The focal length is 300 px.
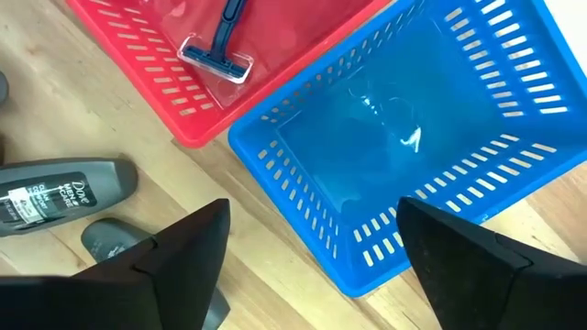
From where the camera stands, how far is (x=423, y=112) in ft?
0.639

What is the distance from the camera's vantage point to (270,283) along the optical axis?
225 mm

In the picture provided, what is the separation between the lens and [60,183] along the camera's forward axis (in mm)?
186

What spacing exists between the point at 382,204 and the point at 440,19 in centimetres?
12.2

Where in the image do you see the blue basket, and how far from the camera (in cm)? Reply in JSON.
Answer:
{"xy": [412, 137], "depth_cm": 19.8}

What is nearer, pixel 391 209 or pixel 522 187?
pixel 522 187

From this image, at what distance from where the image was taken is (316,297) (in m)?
0.225

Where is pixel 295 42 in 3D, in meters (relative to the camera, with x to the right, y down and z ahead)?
(0.002, -0.078, 0.188)

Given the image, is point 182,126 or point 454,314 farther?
point 182,126

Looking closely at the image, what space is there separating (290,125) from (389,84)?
69mm

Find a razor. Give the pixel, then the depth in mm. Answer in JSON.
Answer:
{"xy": [220, 54], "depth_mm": 179}

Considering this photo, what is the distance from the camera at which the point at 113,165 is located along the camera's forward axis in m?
0.195

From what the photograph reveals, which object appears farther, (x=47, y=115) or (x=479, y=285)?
(x=47, y=115)

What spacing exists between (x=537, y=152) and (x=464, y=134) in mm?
44

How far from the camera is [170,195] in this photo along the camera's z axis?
21.5cm

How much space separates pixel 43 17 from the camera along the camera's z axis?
19.3 cm

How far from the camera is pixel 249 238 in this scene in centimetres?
21.9

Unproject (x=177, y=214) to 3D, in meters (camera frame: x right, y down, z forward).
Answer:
(-0.084, 0.035, 0.217)

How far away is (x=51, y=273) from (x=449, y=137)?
1.022ft
